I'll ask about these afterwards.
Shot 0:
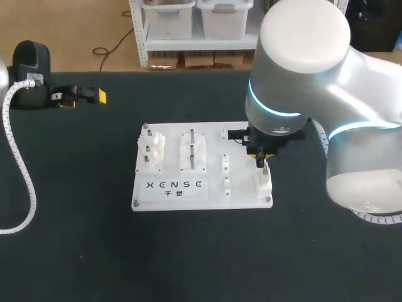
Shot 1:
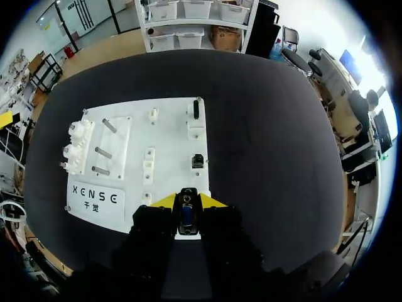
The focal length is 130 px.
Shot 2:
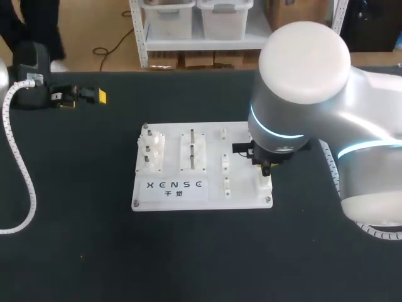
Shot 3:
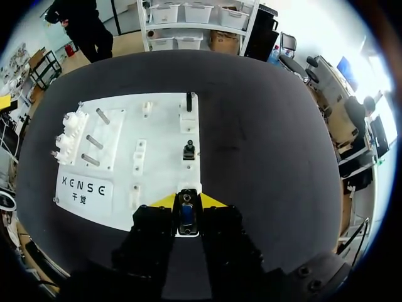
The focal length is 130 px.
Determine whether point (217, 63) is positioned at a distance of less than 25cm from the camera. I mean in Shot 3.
nope
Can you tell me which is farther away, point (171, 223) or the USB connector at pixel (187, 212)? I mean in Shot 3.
It would be the USB connector at pixel (187, 212).
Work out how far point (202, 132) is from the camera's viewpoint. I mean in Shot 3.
I'd estimate 22.9cm.
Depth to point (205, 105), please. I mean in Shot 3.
Looks like 25.2cm.
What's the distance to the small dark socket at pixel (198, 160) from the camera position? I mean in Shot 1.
Its depth is about 18.1cm.
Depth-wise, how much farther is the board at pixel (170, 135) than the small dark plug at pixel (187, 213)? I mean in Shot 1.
Around 13.3cm, I think.
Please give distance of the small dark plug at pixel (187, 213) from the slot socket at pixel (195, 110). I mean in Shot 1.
roughly 14.6cm
